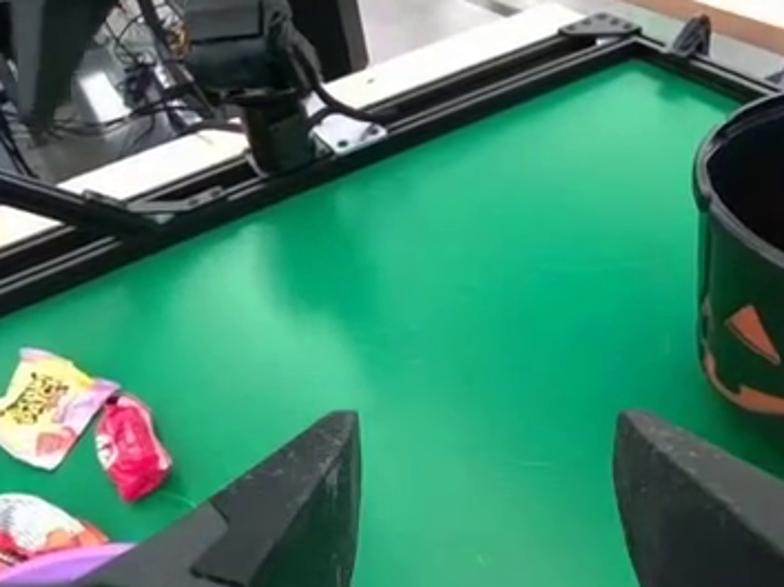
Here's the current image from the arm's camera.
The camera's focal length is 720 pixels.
<question>If a hook dragged the yellow candy packet at pixel (34, 419) horizontally until it reached the nearer side edge of the picture, would it move left or right?</question>
<answer>left</answer>
<question>From the camera's view, to which side is the red candy at pixel (131, 452) displaced from the gripper, left or right?</question>
<answer>left</answer>
